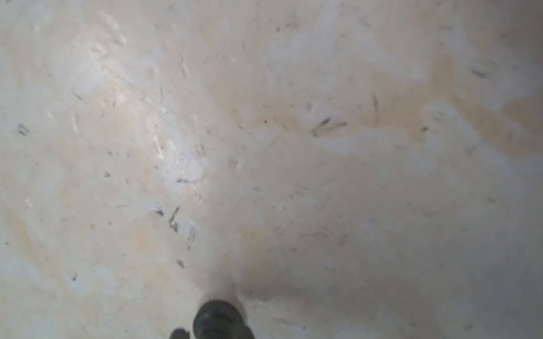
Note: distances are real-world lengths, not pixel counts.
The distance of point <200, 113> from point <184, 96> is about 0.6 cm.
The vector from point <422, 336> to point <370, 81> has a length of 6.6 cm.
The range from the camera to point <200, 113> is 9.0 cm.
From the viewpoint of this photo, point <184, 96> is 8.9 cm away.
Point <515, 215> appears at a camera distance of 9.5 cm.
